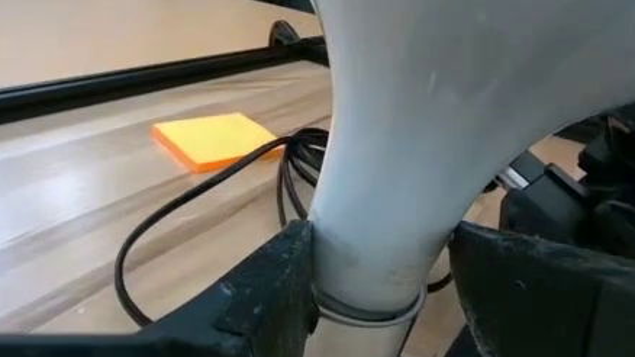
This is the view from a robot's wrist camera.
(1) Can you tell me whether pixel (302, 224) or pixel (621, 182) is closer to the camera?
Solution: pixel (302, 224)
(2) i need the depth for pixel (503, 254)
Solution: 8.0 centimeters
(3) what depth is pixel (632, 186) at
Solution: 14.0 centimeters
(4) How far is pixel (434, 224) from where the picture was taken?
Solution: 8.7 centimeters
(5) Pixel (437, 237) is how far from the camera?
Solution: 9.0 centimeters
